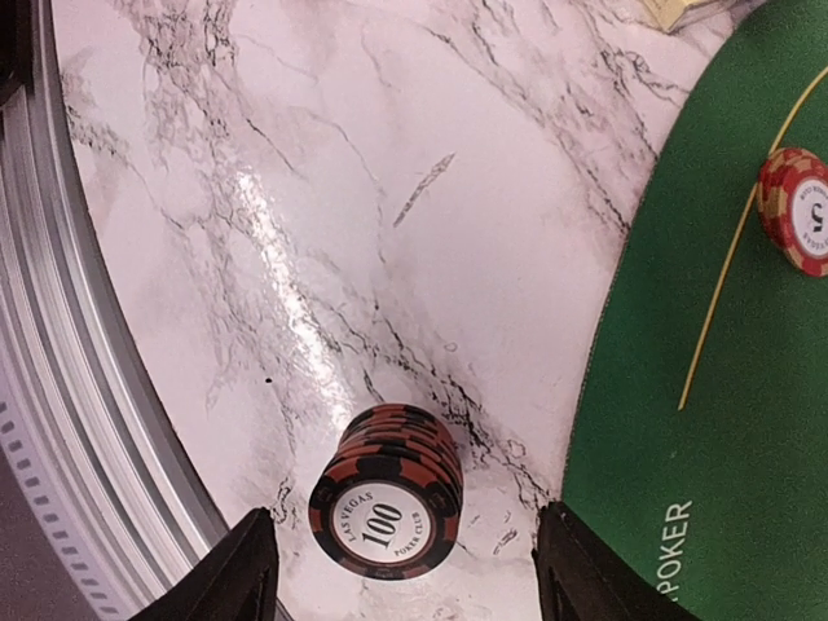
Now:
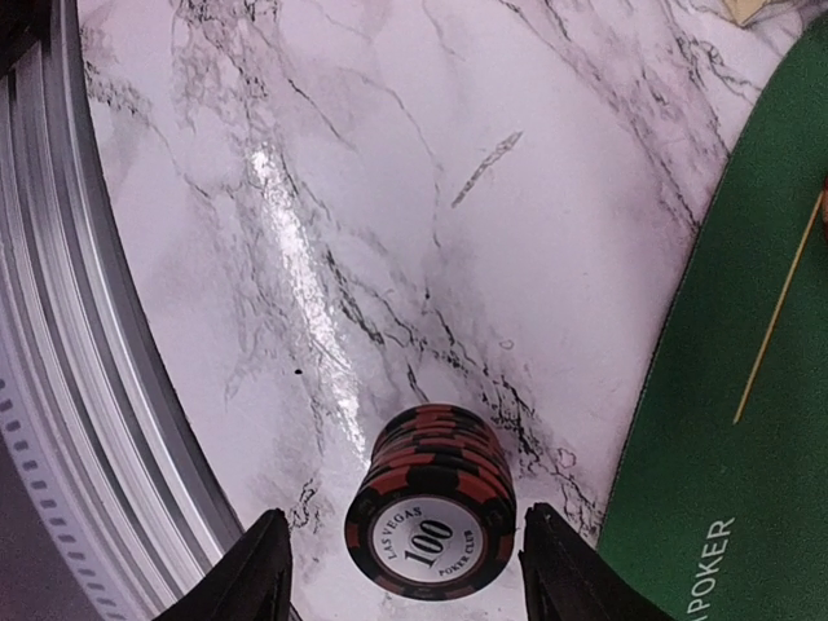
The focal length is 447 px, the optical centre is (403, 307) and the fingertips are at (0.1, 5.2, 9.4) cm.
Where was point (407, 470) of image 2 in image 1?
[357, 459]
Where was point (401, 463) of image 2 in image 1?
[353, 454]
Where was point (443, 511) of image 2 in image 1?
[390, 495]
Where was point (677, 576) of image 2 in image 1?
[640, 559]
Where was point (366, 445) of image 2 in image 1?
[332, 444]
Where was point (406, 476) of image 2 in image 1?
[356, 465]
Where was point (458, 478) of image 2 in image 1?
[401, 464]
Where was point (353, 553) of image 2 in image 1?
[318, 537]
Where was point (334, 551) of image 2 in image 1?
[311, 544]
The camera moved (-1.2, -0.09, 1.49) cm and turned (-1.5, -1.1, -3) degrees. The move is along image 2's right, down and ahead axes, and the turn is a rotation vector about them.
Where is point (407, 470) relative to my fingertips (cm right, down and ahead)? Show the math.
Same point in image 1: (357, 459)
Lens distortion: small
Without the rotation = (357, 459) rotated by (1.5, 1.1, 3) degrees = (359, 443)
Shift in x = 359 − 407 = -48 px
Pixels from centre = 359 − 403 = -44 px
Depth = (focal length × move right − pixels from centre × move ahead) / shift = (447 × (-1.2) − (-44) × 1.49) / (-48) = (-536.4 − (-65.56)) / (-48) = -470.84 / (-48) = 9.8 cm
Right of the camera = (x − centre x) × depth / focal length = (407 − 403) × 9.8 / 447 = 0.1 cm
Down from the camera = (y − centre y) × depth / focal length = (470 − 307) × 9.8 / 447 = 3.6 cm
From the fingertips = (right, down, depth) − fingertips = (0.1, 3.6, 9.8) − (0.1, 5.2, 9.4) = (0.0, -1.6, 0.4) cm
Would the fingertips close on that exact spot? maybe
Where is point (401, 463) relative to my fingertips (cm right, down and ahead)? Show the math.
Same point in image 1: (353, 454)
Lens distortion: small
Without the rotation = (353, 454) rotated by (1.5, 1.1, 3) degrees = (355, 438)
Shift in x = 355 − 401 = -46 px
Pixels from centre = 355 − 403 = -48 px
Depth = (focal length × move right − pixels from centre × move ahead) / shift = (447 × (-1.2) − (-48) × 1.49) / (-46) = (-536.4 − (-71.52)) / (-46) = -464.88 / (-46) = 10.1 cm
Right of the camera ≈ 0.0 cm
Down from the camera ≈ 3.7 cm
From the fingertips = (right, down, depth) − fingertips = (0.0, 3.7, 10.1) − (0.1, 5.2, 9.4) = (-0.1, -1.5, 0.7) cm
Would the fingertips close on that exact spot? maybe
